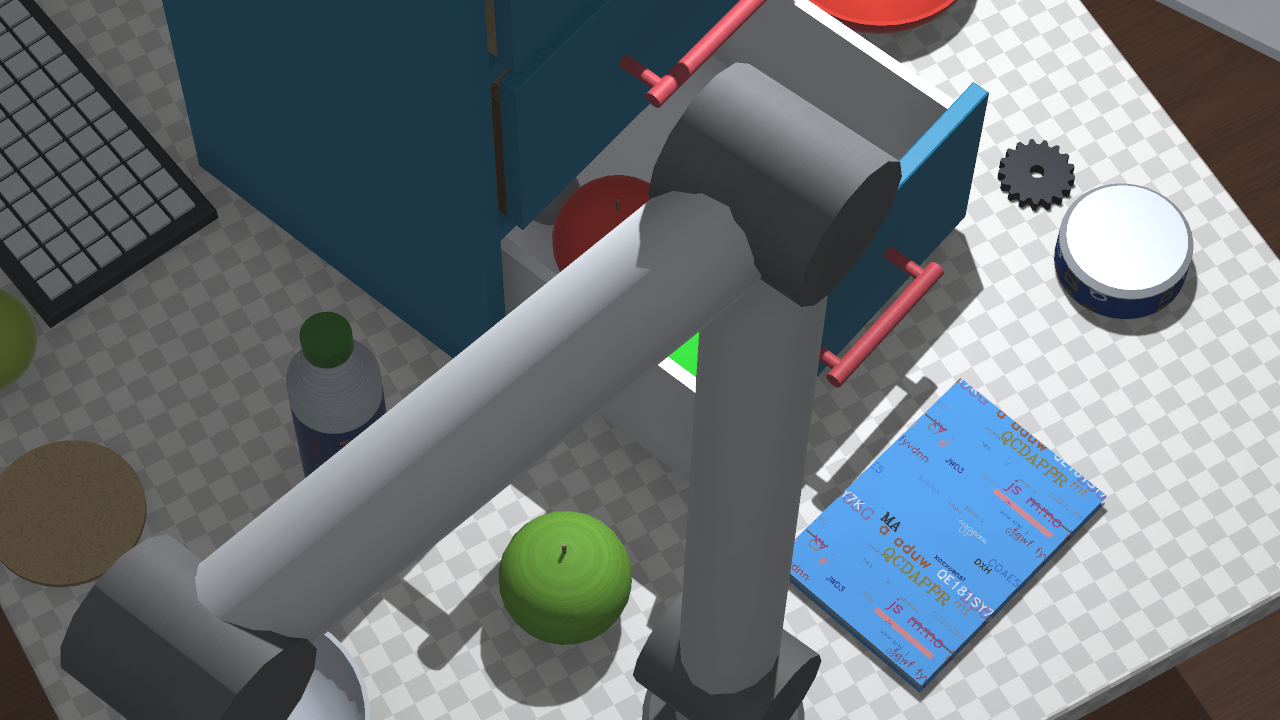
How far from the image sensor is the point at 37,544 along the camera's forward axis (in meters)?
1.87

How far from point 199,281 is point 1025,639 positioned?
57.0 cm

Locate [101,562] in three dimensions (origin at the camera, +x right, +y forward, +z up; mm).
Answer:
(-327, 1868, -123)

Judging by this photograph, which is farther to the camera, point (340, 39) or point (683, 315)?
point (340, 39)

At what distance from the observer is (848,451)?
1911 mm

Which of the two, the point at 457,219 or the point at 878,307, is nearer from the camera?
the point at 457,219

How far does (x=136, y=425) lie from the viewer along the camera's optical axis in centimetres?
191.7

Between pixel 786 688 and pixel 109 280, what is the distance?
1.780ft

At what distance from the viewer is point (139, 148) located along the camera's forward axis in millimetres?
1994

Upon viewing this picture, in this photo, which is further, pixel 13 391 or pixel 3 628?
pixel 3 628

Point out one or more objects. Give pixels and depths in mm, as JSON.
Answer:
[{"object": "coaster", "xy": [68, 513], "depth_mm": 1883}, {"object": "gear", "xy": [1031, 186], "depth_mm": 1994}]

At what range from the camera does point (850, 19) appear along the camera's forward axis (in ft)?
6.61

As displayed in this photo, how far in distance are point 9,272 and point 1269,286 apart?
80.4 centimetres

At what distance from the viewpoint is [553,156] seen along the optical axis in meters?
1.75

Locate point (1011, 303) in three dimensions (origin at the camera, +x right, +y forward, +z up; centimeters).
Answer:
(23.7, 196.2, 3.6)

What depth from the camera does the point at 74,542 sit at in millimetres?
1874

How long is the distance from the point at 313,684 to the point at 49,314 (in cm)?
30.6

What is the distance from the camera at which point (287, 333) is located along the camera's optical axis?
1.95 meters
